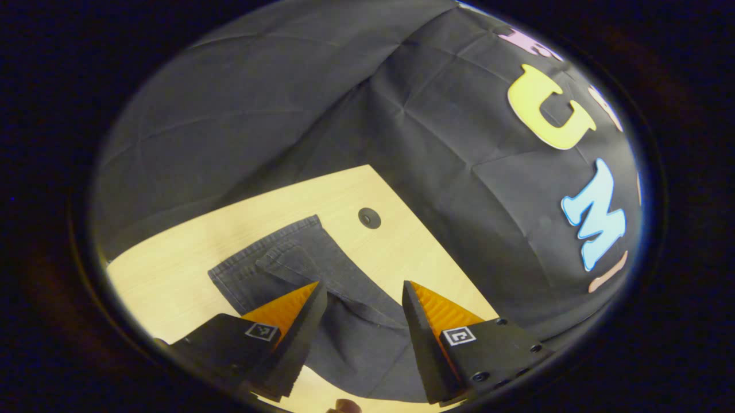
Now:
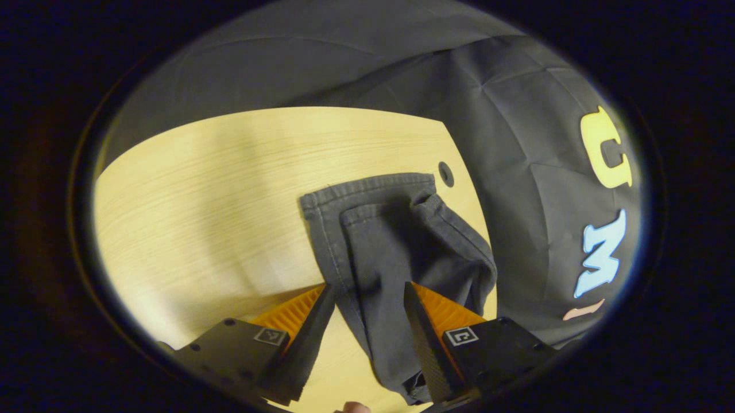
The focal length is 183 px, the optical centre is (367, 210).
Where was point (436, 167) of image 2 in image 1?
[355, 216]
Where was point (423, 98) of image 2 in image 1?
[358, 141]
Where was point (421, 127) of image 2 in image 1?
[339, 182]
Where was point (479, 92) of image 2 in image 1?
[403, 116]
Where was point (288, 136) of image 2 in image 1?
[222, 225]
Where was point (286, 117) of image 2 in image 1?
[219, 211]
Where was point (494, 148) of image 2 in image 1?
[431, 167]
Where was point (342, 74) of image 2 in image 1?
[282, 140]
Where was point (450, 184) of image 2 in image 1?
[375, 226]
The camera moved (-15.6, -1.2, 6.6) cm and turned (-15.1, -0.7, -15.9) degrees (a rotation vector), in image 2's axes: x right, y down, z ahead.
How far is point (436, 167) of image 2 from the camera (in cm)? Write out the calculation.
Same point in image 1: (355, 216)
Lens distortion: too large to triangulate
Depth by eye ≈ 36.7 cm
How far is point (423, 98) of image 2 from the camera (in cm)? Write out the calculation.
Same point in image 1: (358, 141)
Lens distortion: too large to triangulate
Depth by eye ≈ 69.1 cm
